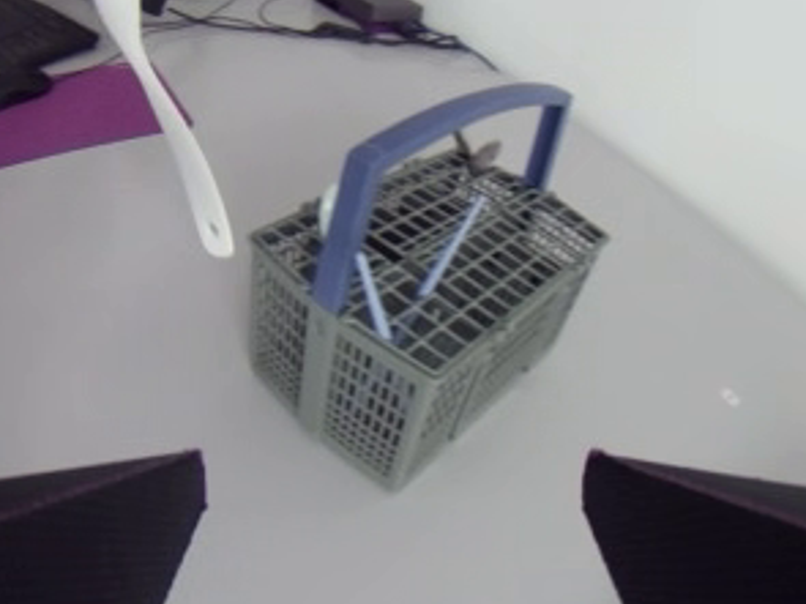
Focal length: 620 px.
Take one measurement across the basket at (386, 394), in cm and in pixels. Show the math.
Physical span ~ 26.7 cm
Opposite edges: (282, 401), (556, 150)
Span in the image = sqrt((556 - 282)**2 + (401 - 150)**2) = 372 px
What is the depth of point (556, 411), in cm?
46.5
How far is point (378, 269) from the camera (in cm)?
35.9
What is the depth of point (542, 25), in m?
0.931
